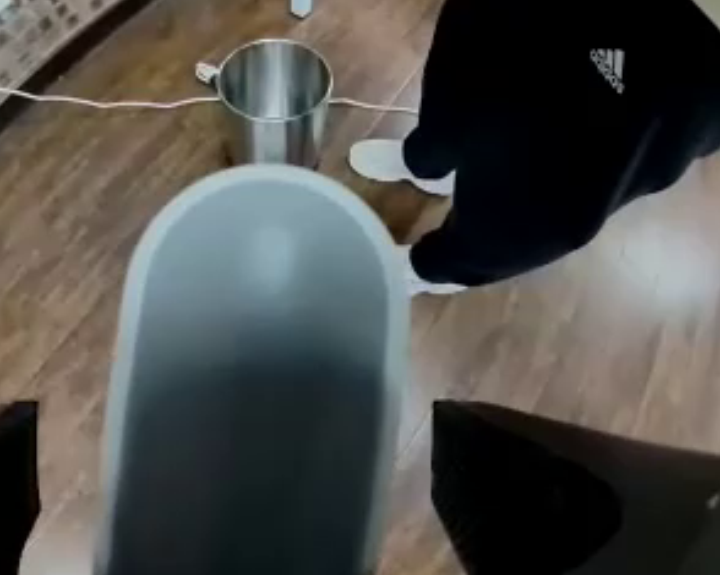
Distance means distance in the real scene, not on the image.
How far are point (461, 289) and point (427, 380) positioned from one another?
0.762 feet

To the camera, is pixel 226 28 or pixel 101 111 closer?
pixel 101 111

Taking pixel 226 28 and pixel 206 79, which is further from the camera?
pixel 226 28

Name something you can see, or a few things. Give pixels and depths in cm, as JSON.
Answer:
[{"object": "silver trash can", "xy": [273, 99], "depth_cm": 86.2}]

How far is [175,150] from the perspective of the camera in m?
0.876

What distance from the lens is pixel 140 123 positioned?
870 millimetres

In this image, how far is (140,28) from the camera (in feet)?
3.118

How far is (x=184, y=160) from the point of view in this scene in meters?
0.877

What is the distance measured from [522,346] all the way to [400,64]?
913 mm

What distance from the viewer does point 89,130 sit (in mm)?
826

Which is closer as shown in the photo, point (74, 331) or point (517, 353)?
point (74, 331)

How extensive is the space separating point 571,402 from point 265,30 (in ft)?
4.713

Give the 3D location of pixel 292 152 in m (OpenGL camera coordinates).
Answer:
(-0.138, 0.295, -0.771)

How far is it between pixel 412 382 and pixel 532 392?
12.54 inches

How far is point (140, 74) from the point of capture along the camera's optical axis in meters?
0.909

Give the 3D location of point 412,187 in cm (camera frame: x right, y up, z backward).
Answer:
(14.7, 26.4, -99.8)

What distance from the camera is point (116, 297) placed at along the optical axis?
75.8 cm

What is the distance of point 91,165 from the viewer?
2.653ft
